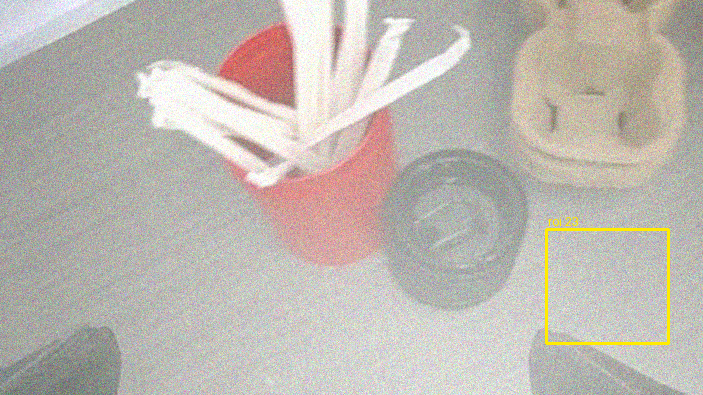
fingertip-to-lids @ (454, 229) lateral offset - Right 80 mm.
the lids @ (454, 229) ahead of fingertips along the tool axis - 227 mm.
